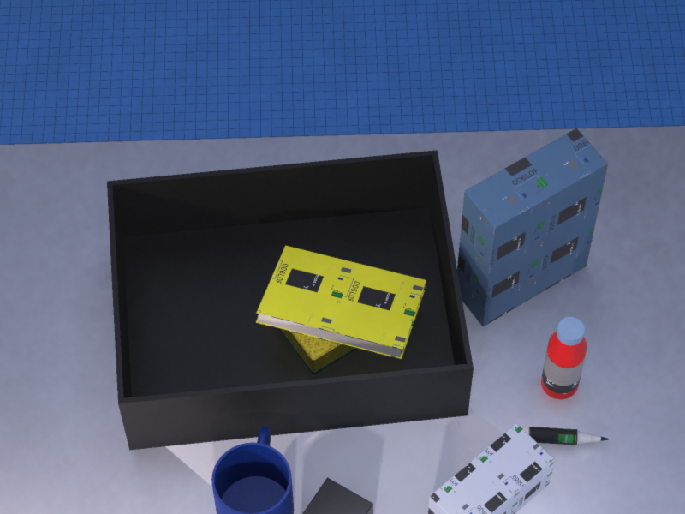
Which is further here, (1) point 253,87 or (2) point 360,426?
(1) point 253,87

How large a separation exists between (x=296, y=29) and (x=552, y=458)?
1.425 metres

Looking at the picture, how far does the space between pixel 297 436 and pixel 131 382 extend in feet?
0.693

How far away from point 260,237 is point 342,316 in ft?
0.661

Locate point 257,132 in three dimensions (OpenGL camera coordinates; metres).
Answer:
(-0.148, 0.217, -3.164)

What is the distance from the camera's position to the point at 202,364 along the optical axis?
2.185m

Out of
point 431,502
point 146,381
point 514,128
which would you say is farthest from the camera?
point 514,128

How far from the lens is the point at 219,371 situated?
2180 millimetres

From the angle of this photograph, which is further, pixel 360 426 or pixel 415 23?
pixel 415 23

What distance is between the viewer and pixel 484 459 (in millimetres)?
2047

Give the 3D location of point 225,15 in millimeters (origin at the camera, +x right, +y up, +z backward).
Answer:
(-212, 437, -3299)

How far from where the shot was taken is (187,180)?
2188mm

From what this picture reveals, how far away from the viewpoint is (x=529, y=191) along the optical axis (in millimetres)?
2044

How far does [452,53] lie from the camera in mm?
3251

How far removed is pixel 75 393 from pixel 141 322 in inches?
4.73

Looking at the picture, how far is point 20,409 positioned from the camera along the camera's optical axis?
7.082 ft

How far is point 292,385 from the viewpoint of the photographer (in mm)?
2038
